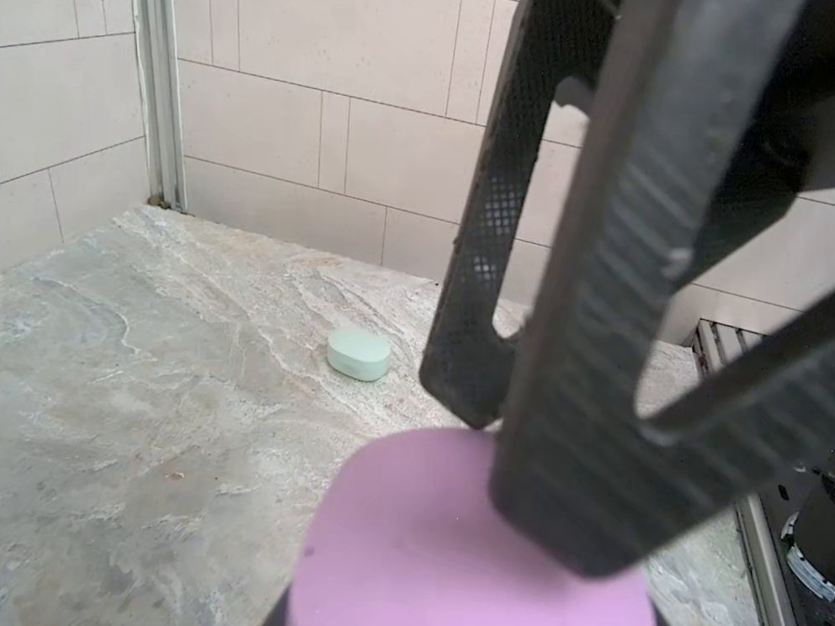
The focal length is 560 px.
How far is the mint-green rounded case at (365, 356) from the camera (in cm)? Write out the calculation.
Real size ≈ 6.0 cm
Opposite edges: (326, 344), (389, 364)
Size in the image = √((389 − 326)² + (364 − 344)²) = 66 px
Depth = focal length × real size / size in the image = 560 × 6.0 / 66 = 50.9 cm
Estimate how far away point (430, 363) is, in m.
0.099
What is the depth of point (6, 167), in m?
0.577
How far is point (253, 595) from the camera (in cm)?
33.7
